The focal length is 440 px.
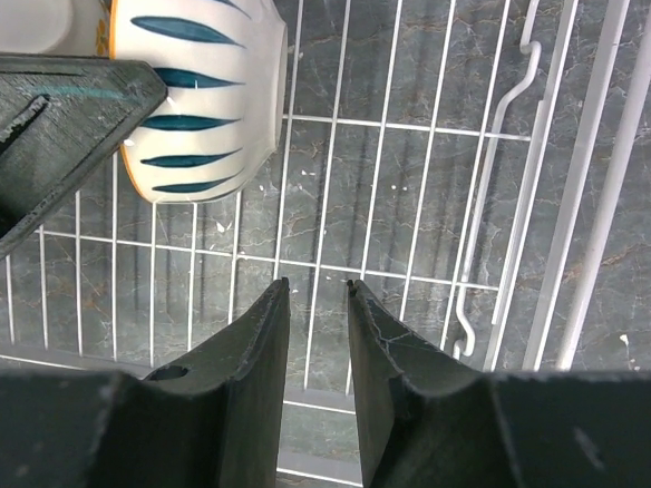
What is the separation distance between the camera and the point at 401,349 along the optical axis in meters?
0.09

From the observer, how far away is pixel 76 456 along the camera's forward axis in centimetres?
3.0

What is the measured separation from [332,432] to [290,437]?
34 millimetres

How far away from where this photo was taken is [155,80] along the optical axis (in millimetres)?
136

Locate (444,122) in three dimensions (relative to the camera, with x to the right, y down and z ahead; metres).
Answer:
(0.075, -0.077, 0.276)

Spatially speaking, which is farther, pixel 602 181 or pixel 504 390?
pixel 602 181

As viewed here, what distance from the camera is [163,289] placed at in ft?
1.07

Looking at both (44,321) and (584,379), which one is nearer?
(584,379)

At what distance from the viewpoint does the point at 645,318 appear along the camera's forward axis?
0.28m

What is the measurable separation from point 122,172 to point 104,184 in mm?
18

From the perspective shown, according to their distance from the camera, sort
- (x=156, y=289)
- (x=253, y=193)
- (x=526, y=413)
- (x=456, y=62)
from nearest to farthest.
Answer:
1. (x=526, y=413)
2. (x=456, y=62)
3. (x=253, y=193)
4. (x=156, y=289)

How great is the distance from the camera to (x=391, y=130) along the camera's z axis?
281 millimetres

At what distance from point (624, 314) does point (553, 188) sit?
0.323ft

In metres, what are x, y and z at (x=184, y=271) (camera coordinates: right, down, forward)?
(-0.105, 0.020, 0.322)

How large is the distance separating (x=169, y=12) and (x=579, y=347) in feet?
1.01

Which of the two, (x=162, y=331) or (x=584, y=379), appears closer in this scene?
(x=584, y=379)

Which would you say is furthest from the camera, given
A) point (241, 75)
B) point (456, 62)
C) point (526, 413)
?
point (456, 62)

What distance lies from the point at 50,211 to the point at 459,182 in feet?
0.75

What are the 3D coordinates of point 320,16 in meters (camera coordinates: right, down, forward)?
(-0.003, -0.143, 0.272)

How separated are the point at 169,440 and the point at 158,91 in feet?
0.40

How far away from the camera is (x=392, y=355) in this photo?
83 millimetres

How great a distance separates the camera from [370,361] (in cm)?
8.6

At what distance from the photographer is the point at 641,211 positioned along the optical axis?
0.27m
